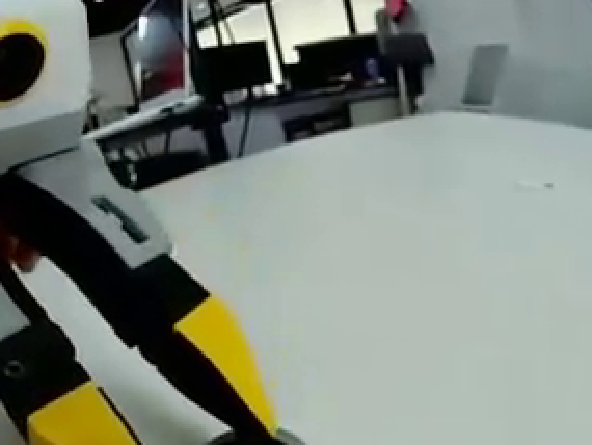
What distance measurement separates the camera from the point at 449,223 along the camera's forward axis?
1.120 feet

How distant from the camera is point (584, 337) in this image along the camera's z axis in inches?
7.22

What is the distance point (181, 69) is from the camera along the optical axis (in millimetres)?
671

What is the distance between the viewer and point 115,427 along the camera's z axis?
0.10m

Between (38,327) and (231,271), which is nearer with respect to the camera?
(38,327)

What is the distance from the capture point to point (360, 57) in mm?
2721

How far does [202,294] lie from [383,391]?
0.290 ft

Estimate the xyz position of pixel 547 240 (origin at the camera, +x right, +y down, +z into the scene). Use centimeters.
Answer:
(19.0, 0.4, 29.5)

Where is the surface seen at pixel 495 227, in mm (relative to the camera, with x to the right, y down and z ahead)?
(158, -2, 325)

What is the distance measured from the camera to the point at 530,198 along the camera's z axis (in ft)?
1.27

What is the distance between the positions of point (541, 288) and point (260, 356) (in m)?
0.17

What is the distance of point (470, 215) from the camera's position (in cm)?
35.4

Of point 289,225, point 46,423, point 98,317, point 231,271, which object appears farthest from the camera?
point 289,225

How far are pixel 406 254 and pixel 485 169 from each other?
0.876 feet

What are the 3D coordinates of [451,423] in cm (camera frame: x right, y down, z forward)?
(6.2, 7.3, 14.8)

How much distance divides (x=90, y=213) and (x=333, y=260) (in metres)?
0.19

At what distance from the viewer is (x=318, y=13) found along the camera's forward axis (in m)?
3.41

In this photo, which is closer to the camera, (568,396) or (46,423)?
(46,423)

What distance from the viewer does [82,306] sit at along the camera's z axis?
0.934ft

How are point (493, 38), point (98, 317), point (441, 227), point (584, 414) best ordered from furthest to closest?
point (493, 38), point (441, 227), point (98, 317), point (584, 414)

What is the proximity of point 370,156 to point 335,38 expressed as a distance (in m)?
2.76

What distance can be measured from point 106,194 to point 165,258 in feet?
0.11

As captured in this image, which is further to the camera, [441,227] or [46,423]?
[441,227]
